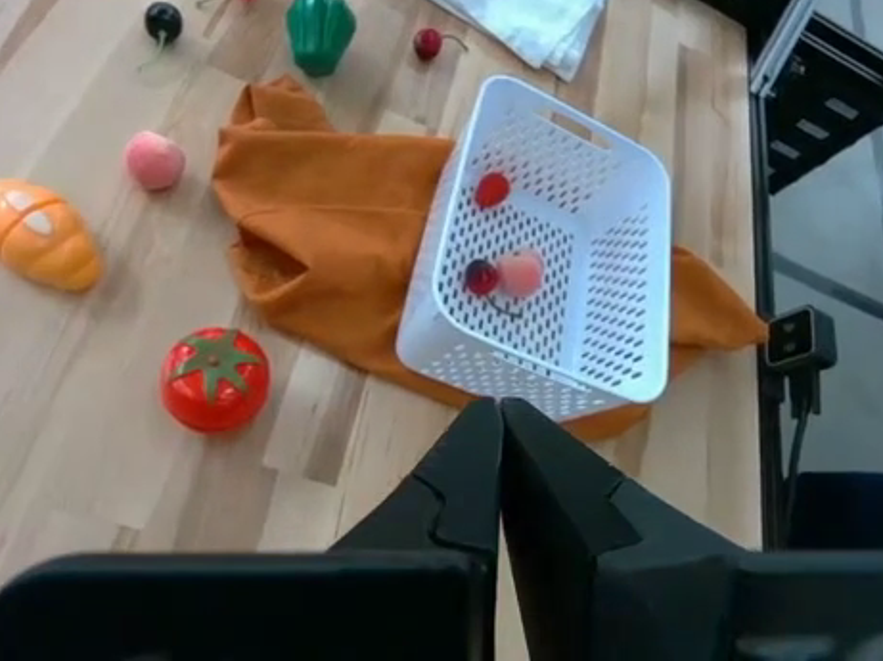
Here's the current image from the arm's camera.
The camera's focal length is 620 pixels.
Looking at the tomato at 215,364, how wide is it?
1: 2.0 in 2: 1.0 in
1
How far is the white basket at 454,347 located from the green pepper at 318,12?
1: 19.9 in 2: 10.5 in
2
